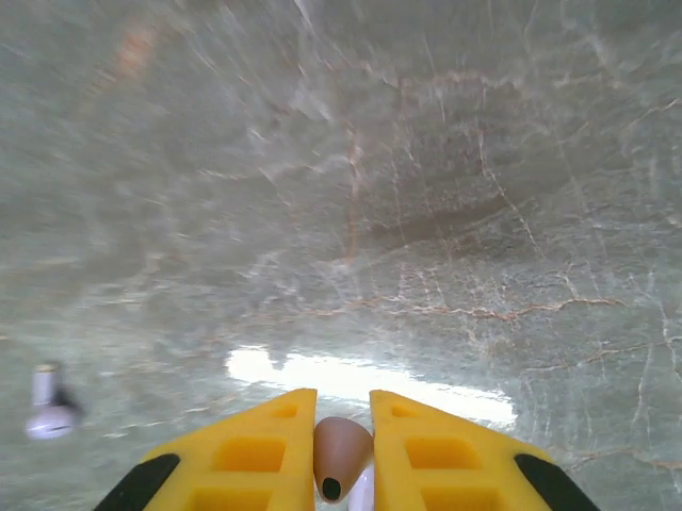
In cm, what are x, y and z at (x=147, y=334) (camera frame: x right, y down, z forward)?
(-8.0, 3.4, 16.8)

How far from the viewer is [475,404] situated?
0.139 meters

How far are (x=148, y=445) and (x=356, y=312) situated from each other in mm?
119

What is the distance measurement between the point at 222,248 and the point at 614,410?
0.456 ft

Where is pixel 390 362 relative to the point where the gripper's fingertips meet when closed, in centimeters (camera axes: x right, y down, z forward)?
(1.5, 0.3, 5.0)

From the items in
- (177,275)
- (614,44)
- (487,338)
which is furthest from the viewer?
(177,275)

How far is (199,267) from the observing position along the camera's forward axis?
0.506 ft

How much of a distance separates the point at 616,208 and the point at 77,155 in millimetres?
184

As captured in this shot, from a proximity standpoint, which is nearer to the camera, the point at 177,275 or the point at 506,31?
the point at 506,31

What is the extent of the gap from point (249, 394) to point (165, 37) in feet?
0.430

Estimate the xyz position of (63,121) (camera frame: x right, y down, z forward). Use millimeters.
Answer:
(-106, -49, 155)

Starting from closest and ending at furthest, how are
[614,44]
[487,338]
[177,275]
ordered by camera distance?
[614,44] < [487,338] < [177,275]

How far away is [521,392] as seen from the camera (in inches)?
5.28

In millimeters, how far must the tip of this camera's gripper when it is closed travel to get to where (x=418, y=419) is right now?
23

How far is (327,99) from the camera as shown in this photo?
0.129m

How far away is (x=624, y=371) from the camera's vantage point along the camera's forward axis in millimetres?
124

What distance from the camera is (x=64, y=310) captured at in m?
0.177

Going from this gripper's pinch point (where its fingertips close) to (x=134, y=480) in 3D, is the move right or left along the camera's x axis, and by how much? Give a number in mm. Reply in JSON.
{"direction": "left", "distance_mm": 29}

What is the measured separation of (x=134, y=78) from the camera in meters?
0.143

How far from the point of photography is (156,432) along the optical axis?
17.9 cm

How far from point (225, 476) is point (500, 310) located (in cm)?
9.8

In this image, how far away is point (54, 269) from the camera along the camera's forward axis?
0.173 m

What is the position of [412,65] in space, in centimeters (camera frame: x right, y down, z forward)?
(2.0, -5.4, 12.0)

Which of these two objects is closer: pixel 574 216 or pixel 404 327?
pixel 574 216

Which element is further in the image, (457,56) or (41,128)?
(41,128)

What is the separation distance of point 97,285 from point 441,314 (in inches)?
5.39

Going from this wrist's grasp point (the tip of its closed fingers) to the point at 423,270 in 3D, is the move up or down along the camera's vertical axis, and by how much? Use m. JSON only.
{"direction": "up", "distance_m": 0.029}
